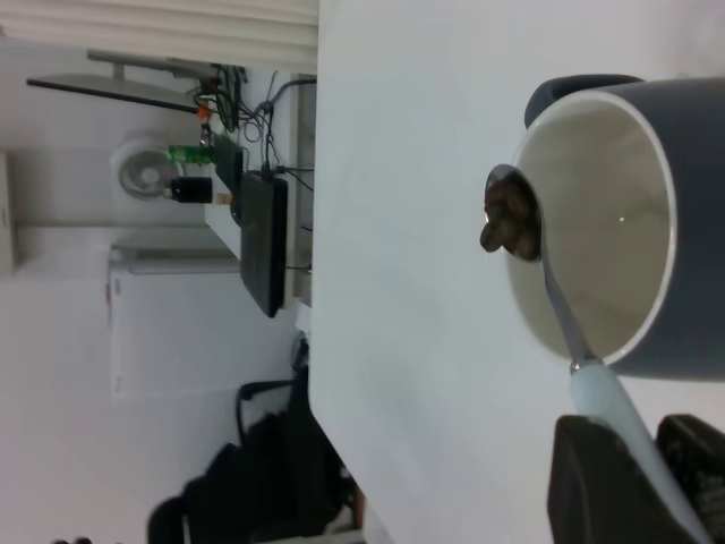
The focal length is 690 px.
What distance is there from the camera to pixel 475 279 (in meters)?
0.428

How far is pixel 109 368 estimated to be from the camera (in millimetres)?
2700

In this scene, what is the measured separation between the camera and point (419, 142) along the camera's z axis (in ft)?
1.638

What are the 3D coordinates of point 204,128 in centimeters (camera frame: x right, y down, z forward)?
(-45.6, -44.9, 207.5)

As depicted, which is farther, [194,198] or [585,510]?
[194,198]

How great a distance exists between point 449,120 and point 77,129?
91.41 inches

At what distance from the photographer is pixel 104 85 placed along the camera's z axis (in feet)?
4.834

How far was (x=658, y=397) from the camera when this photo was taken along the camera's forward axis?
28.4 centimetres

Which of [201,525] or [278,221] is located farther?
[201,525]

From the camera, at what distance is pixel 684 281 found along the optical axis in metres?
0.156

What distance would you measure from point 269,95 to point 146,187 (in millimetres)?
1260

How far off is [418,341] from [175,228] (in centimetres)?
229.0

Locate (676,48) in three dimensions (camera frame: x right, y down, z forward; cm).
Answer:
(12.3, -8.9, 26.8)

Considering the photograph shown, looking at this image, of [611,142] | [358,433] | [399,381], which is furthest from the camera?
[358,433]

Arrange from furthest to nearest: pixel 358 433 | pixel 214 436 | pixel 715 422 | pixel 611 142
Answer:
pixel 214 436 > pixel 358 433 > pixel 715 422 > pixel 611 142

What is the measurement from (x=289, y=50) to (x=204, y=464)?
2.454 meters

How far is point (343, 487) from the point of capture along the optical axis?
7.269ft

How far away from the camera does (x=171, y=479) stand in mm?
2890

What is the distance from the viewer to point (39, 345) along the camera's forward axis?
2.610 meters

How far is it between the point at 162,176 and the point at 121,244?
36.7 centimetres

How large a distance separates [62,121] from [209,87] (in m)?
0.969

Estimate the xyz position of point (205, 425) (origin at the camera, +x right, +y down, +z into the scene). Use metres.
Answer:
(-0.623, 0.610, 2.856)

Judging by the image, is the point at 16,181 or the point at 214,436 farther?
the point at 214,436
